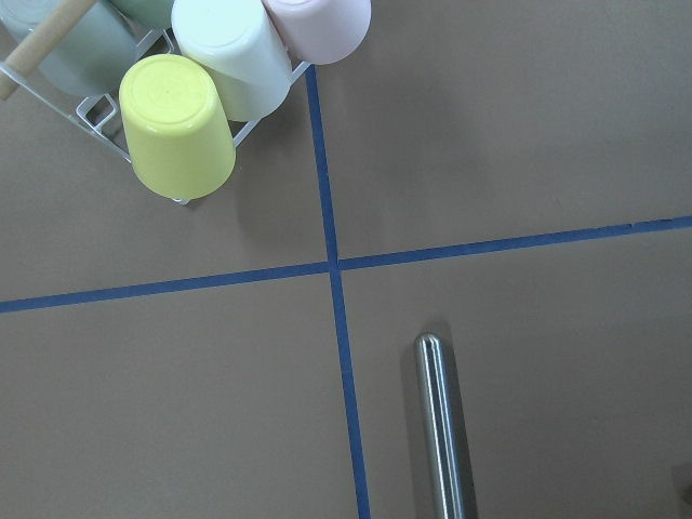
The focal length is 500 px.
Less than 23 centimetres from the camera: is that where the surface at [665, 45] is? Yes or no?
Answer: No
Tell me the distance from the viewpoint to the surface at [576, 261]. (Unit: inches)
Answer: ~17.4 inches
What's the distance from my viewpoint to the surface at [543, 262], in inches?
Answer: ~17.4 inches
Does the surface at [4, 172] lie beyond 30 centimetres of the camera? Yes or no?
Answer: Yes
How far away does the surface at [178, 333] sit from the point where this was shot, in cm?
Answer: ~44.3 centimetres
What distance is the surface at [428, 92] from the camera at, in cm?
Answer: ~46.0 centimetres
